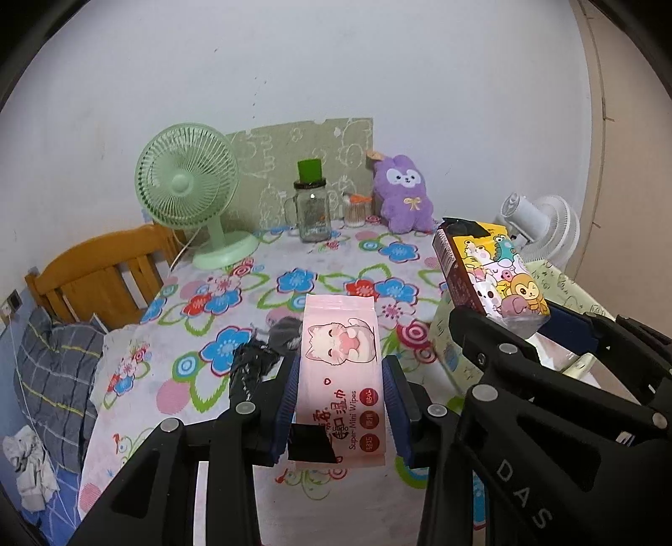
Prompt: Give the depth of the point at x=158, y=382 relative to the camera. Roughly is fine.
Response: 28cm

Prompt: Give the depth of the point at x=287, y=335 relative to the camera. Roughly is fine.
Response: 29cm

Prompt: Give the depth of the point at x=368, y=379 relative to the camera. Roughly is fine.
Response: 11cm

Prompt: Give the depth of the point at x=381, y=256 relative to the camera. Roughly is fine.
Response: 51cm

